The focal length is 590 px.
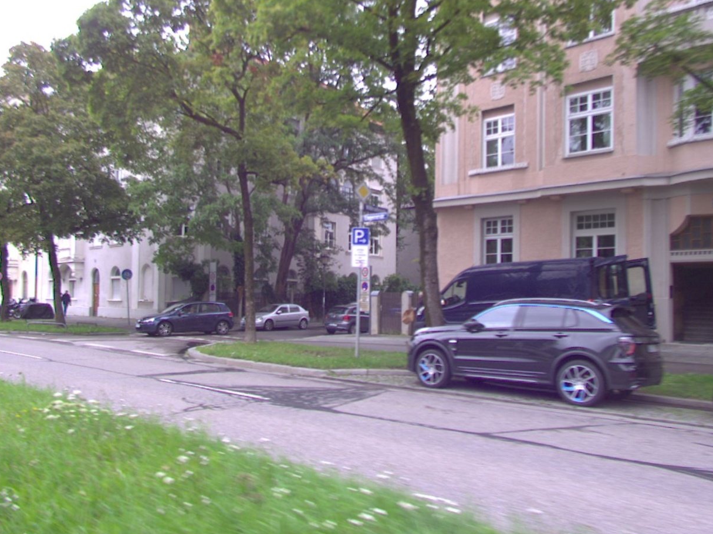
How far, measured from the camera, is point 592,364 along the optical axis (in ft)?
29.3

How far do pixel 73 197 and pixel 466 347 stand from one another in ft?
70.2

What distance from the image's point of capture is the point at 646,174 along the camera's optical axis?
1753 centimetres

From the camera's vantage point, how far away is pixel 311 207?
115ft

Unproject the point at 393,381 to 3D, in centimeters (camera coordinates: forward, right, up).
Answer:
(1201, 76, -231)

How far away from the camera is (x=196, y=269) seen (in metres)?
33.0

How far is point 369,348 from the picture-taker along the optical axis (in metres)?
18.8

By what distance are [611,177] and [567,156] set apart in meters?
1.71

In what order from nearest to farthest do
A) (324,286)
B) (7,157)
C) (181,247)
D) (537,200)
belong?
(537,200) < (7,157) < (181,247) < (324,286)

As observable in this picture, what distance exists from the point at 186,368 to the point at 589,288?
10139mm

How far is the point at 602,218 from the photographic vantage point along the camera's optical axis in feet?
74.6

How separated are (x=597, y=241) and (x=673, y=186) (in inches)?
107

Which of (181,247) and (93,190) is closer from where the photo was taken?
(93,190)

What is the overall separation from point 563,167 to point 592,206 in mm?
1516

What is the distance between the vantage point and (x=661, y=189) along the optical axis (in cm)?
1756

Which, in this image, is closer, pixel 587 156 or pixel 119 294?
pixel 587 156

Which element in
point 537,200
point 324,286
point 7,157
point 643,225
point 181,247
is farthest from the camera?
point 324,286

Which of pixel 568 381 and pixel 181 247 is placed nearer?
pixel 568 381

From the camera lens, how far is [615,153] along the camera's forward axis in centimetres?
1781

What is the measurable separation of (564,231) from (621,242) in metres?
1.82

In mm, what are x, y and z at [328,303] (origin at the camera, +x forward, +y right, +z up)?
(39606, -1919, -2470)

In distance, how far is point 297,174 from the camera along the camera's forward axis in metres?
20.9

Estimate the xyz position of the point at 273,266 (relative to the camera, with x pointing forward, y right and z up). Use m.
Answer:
(34.76, -4.95, 0.02)
